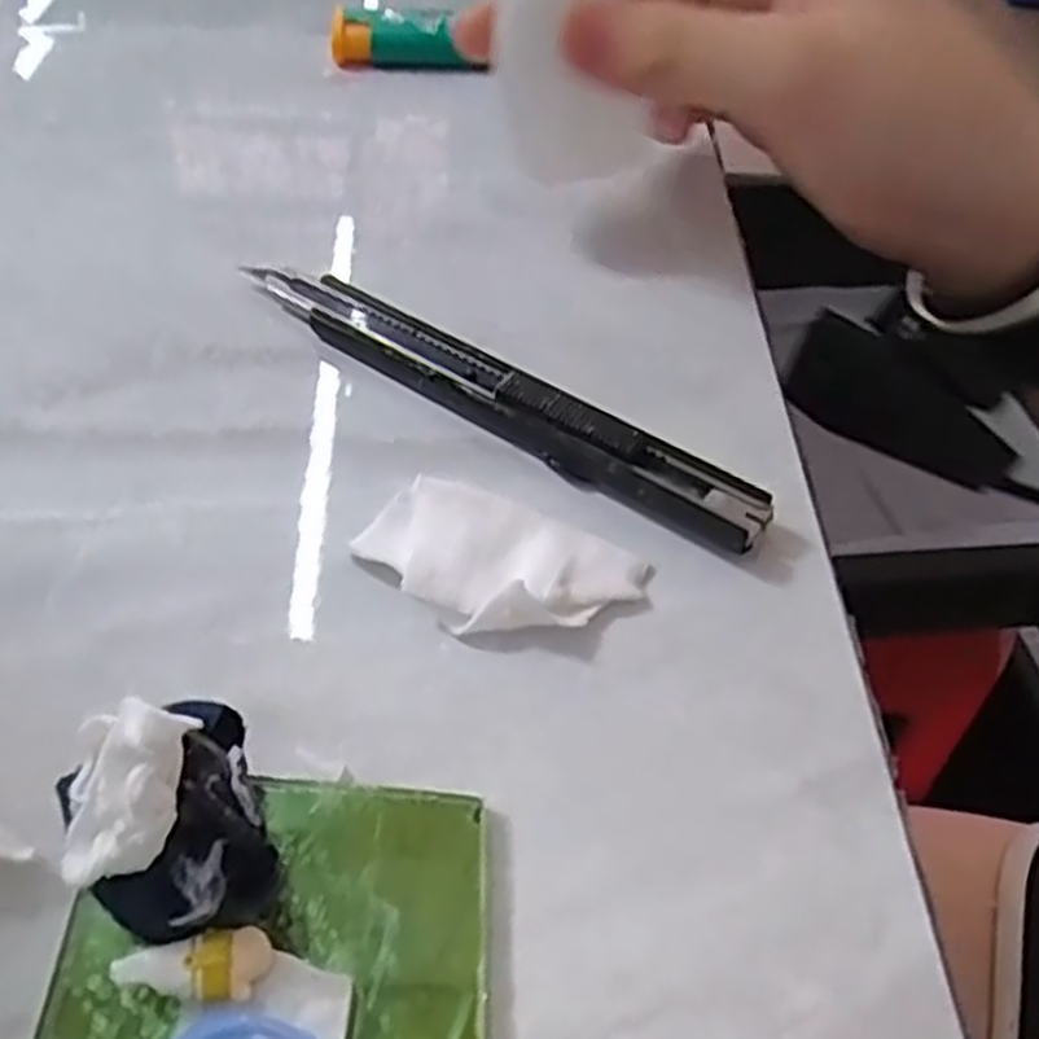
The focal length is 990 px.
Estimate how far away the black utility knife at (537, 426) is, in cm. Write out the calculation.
Edge pixels: (240, 270), (762, 534)
True size across the view ≈ 13.4 cm
Size in pixels = √((762 − 240)² + (534 − 270)²) = 585 px
Distance = focal length × true size ÷ size in pixels = 990 × 13.4 ÷ 585 = 22.7 cm
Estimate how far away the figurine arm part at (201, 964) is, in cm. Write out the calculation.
Edge pixels: (110, 976), (273, 958)
True size across the view ≈ 2.4 cm
Size in pixels = √((273 − 110)² + (976 − 958)²) = 164 px
Distance = focal length × true size ÷ size in pixels = 990 × 2.4 ÷ 164 = 14.5 cm
